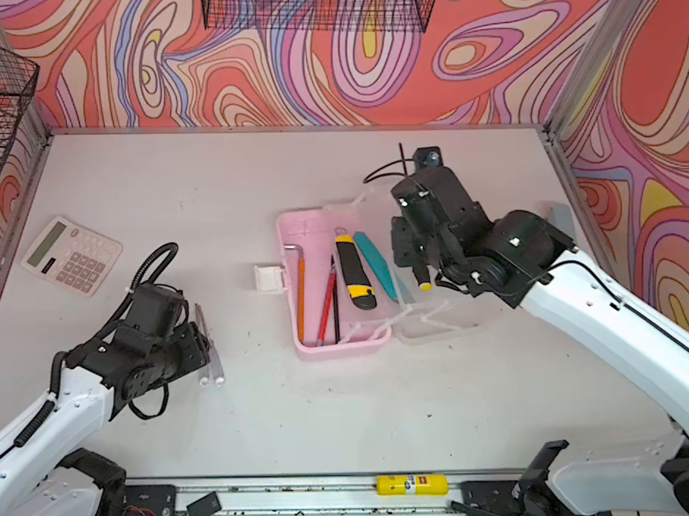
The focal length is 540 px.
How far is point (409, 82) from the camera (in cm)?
119.1
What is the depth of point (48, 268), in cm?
97.7
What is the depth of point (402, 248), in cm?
67.6
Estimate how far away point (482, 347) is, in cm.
90.6
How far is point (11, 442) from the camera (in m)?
0.482
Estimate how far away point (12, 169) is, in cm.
116.7
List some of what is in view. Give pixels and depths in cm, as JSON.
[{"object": "pink calculator", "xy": [68, 253], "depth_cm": 99.9}]
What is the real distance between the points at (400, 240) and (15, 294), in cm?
70.6
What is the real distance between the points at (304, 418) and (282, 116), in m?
0.673
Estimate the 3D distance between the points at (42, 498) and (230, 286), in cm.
46.0
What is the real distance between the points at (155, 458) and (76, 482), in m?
0.206
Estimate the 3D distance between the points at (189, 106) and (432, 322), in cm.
71.1
